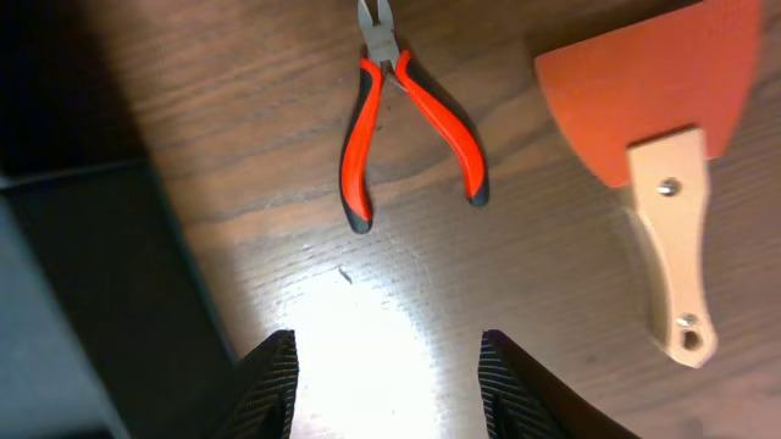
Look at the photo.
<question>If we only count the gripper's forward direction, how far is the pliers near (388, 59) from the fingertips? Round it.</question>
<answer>Around 5 in.</answer>
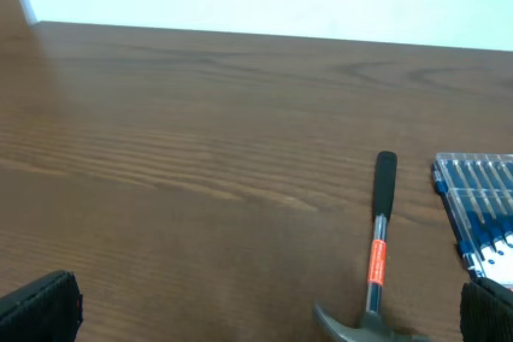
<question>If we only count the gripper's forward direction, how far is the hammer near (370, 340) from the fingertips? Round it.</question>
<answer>Around 3 in.</answer>
